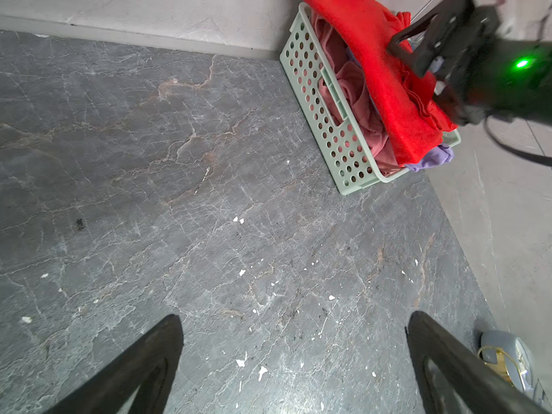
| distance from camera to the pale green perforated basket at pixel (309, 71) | 0.321 meters |
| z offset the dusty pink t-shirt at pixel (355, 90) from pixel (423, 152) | 0.047 meters |
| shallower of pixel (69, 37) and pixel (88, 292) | pixel (88, 292) |
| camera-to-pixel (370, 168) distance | 0.293 meters |
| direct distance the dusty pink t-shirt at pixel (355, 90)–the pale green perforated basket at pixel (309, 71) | 0.073 meters |
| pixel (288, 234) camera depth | 0.290 meters |
